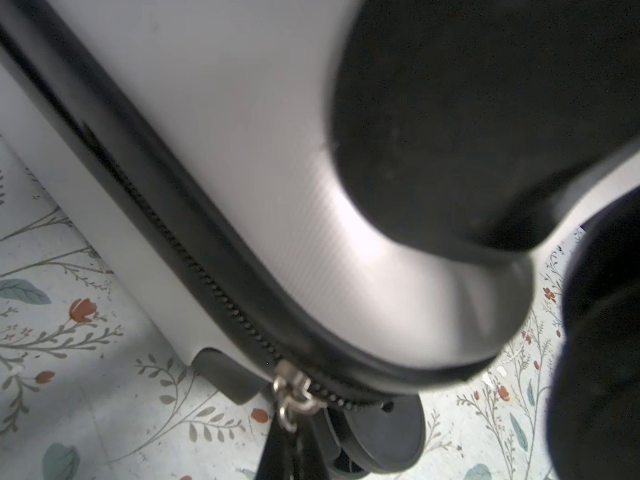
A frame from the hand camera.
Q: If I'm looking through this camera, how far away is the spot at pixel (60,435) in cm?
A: 11.5cm.
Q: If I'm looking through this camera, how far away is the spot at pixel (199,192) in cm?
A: 5.9cm.
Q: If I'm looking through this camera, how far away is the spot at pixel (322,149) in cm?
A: 4.9cm.
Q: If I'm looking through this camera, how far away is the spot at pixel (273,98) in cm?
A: 4.8cm.
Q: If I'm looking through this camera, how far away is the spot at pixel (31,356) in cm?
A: 12.2cm.
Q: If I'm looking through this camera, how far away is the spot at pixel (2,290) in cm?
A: 12.8cm.
